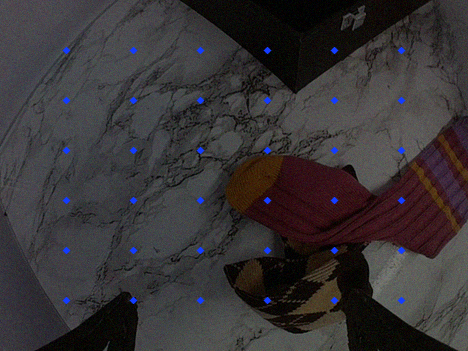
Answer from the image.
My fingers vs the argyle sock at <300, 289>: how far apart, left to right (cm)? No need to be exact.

right: 4cm

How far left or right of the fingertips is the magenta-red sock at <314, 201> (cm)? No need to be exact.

right: 5cm

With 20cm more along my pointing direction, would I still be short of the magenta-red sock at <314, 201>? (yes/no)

no

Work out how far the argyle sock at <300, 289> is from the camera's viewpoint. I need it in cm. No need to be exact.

14cm

